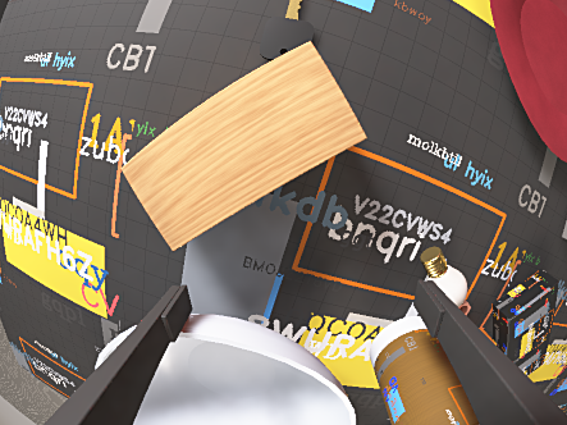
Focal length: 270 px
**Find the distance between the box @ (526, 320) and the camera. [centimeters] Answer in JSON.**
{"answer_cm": 14.1}

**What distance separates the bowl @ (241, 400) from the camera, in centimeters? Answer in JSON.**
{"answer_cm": 18.9}

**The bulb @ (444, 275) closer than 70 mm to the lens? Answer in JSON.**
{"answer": false}

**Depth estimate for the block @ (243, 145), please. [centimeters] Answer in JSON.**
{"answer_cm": 10.8}

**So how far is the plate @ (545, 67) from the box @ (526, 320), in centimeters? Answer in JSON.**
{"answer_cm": 19.7}

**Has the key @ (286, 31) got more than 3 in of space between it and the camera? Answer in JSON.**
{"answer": true}

